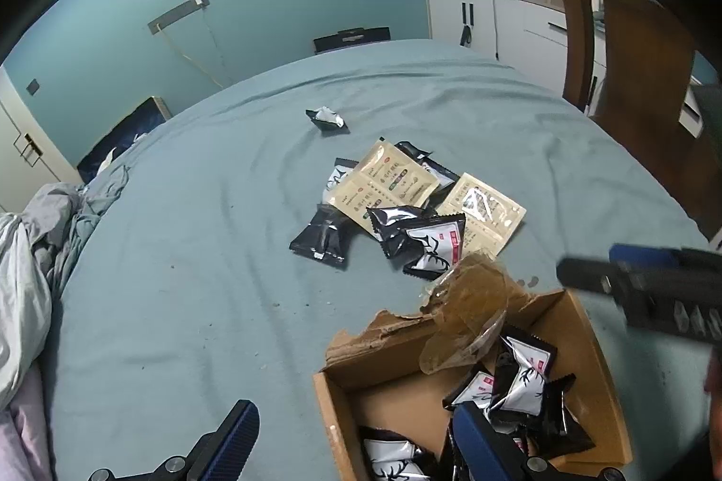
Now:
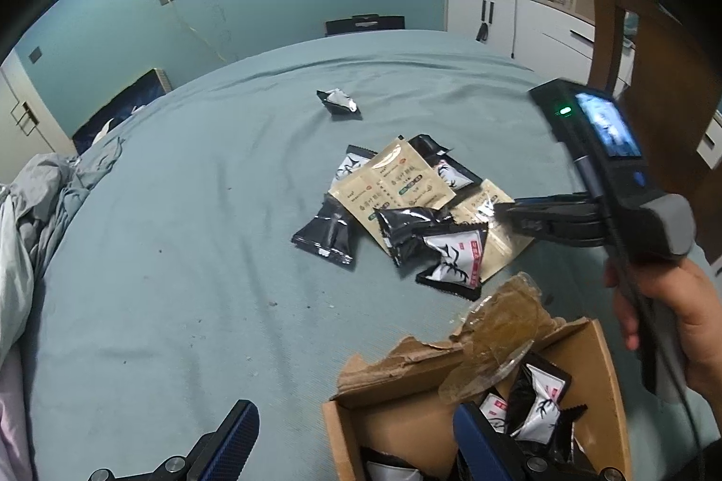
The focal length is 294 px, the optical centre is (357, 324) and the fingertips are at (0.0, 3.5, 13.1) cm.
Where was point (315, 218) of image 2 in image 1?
[308, 226]
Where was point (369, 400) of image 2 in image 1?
[364, 380]
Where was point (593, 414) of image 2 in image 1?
[582, 384]
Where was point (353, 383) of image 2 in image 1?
[338, 355]
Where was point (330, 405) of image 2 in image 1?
[320, 377]
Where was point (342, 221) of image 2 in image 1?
[333, 226]
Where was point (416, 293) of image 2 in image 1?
[405, 284]
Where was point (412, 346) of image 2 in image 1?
[387, 319]
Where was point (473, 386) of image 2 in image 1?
[454, 358]
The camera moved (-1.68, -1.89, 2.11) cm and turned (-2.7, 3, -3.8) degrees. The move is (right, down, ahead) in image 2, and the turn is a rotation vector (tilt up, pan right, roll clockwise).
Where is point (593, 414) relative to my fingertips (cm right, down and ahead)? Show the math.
Match in image 1: (582, 384)
Lens distortion: too large to triangulate
Depth ≈ 14.4 cm
Right of the camera ≈ 16.0 cm
Down from the camera ≈ 6.1 cm
Offset = (right, down, depth) − fingertips = (16.0, 6.1, 14.4) − (0.0, 3.5, 13.1) = (16.0, 2.6, 1.3) cm
Between the fingers? no
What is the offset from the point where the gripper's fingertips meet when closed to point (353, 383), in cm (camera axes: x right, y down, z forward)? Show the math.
Match in image 1: (338, 355)
Lens distortion: small
Corrected for the turn = (338, 355) rotated by (2.7, -3, 3.8) degrees = (321, 339)
Shift in y = 339 − 383 = -44 px
Pixels from centre = 339 − 324 = 15 px
Depth = (focal length × move down − pixels from centre × move ahead) / shift = (294 × (-1.89) − 15 × 2.11) / (-44) = (-555.66 − 31.65) / (-44) = -587.31 / (-44) = 13.3 cm
Right of the camera = (x − centre x) × depth / focal length = (353 − 357) × 13.3 / 294 = -0.2 cm
Down from the camera = (y − centre y) × depth / focal length = (383 − 324) × 13.3 / 294 = 2.7 cm
Offset = (right, down, depth) − fingertips = (-0.2, 2.7, 13.3) − (0.0, 3.5, 13.1) = (-0.2, -0.8, 0.2) cm
Between the fingers? maybe
